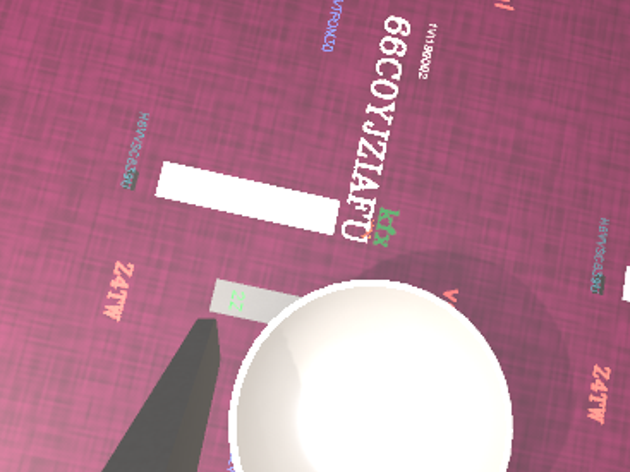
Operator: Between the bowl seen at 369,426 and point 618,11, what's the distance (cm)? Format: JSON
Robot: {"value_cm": 27.2}
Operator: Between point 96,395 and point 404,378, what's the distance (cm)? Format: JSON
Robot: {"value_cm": 15.2}
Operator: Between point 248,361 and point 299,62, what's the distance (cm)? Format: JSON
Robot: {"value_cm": 16.4}
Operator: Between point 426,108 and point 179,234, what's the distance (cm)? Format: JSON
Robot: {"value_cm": 14.8}
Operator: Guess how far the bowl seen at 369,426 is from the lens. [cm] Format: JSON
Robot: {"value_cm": 33.6}
